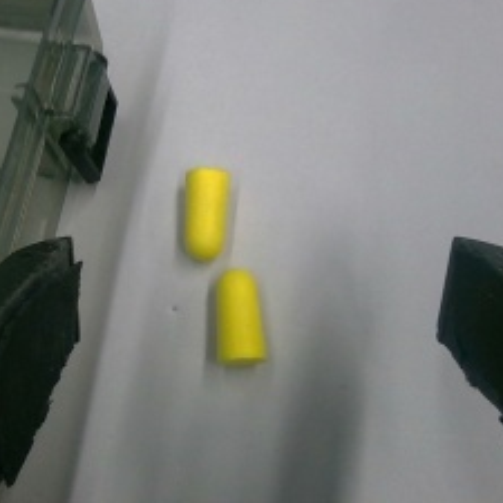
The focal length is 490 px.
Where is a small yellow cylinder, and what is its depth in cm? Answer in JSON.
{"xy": [242, 340], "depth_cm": 11.9}
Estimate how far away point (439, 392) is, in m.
0.13
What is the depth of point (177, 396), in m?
0.13
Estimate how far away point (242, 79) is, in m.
0.16
